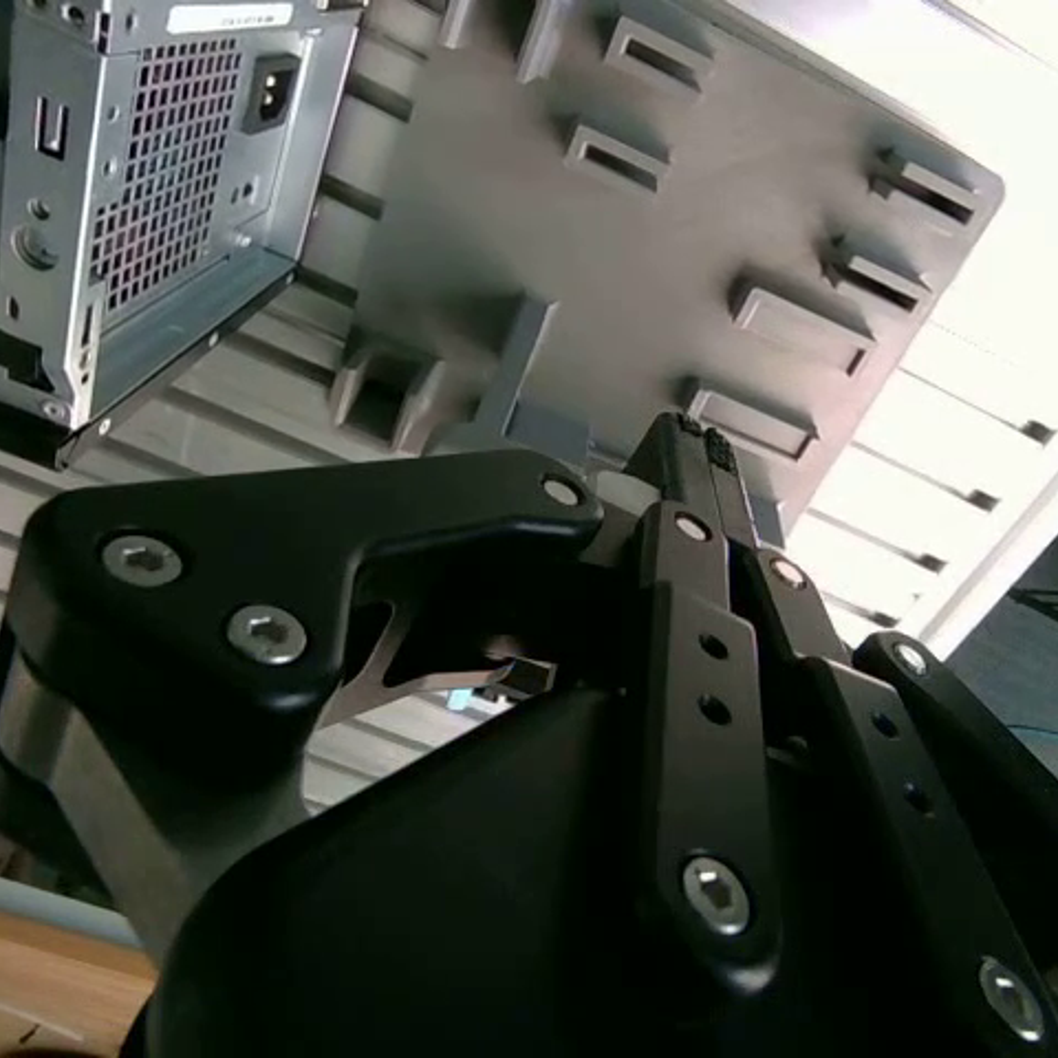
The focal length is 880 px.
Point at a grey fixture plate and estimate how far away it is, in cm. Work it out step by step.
Pixel: (757, 159)
Opposite edges: (386, 192), (933, 300)
Span in pixels = √((933 − 386)² + (300 − 192)²) = 558 px
Real span ≈ 21.5 cm
Distance = focal length × real span ÷ span in pixels = 880 × 21.5 ÷ 558 = 33.9 cm
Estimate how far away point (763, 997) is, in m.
0.065
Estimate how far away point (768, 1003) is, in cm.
6.4
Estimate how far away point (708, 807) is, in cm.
7.2
